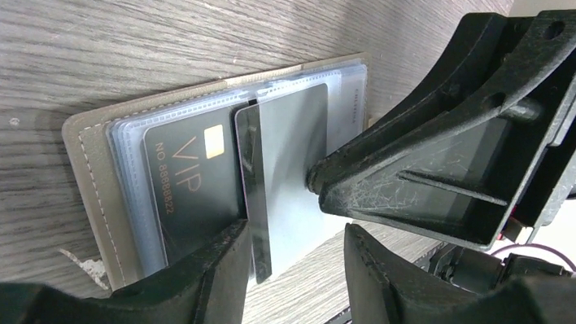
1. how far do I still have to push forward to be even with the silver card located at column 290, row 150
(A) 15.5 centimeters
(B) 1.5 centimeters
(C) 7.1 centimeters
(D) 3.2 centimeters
D
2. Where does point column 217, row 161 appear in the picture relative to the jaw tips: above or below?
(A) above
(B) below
A
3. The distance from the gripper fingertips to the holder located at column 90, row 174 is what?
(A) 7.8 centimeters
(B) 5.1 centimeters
A
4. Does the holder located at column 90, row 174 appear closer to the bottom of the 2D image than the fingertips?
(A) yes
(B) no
B
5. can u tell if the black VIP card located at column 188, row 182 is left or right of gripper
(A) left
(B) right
A
